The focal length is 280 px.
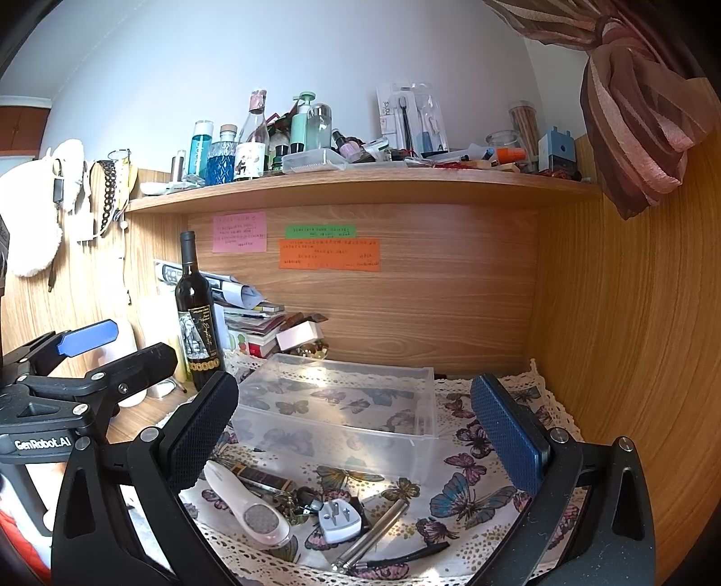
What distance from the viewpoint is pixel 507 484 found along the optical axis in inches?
8.92

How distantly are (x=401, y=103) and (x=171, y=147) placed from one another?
61.7 centimetres

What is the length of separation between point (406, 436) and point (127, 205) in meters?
0.571

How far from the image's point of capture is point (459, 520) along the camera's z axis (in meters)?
0.200

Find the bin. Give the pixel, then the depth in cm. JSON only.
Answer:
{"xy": [338, 401], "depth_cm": 43.7}

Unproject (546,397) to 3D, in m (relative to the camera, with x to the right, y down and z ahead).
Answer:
(0.308, 0.156, 0.345)

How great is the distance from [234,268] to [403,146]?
0.436 metres

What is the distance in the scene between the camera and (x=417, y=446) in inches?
10.01

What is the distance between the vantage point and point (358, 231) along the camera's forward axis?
51.6 cm

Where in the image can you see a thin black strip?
(415, 557)

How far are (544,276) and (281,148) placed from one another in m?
0.503

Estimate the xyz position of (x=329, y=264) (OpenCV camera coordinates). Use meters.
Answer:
(-0.046, -0.067, 0.543)

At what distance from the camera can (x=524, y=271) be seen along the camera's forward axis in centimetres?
46.4

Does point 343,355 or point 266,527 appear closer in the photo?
point 266,527

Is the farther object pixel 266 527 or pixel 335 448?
pixel 335 448

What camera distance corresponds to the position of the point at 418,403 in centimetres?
42.9

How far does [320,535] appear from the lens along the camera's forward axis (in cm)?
19.4

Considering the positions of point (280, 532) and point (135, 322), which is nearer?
point (280, 532)

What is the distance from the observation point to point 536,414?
350 mm
